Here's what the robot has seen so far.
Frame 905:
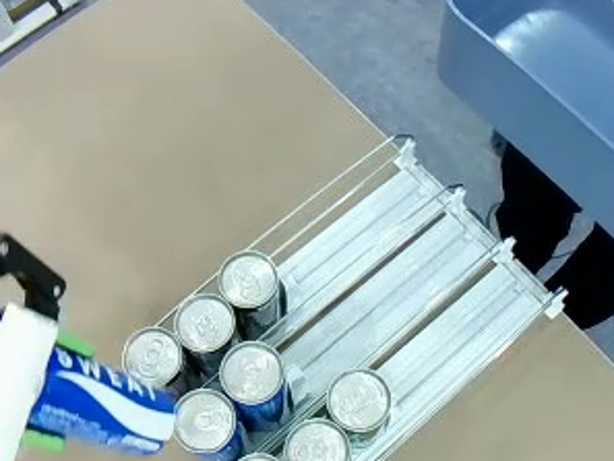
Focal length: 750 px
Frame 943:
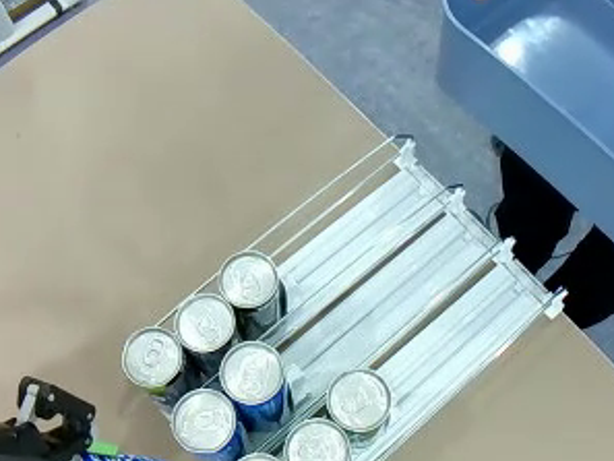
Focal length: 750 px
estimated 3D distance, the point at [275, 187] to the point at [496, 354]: 29.6cm
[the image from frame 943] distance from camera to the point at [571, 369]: 71.5cm
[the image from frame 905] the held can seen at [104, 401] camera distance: 43.6cm
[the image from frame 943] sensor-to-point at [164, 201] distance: 80.9cm
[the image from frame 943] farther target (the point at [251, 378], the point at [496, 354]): the point at [496, 354]
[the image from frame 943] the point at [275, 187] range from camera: 81.1cm
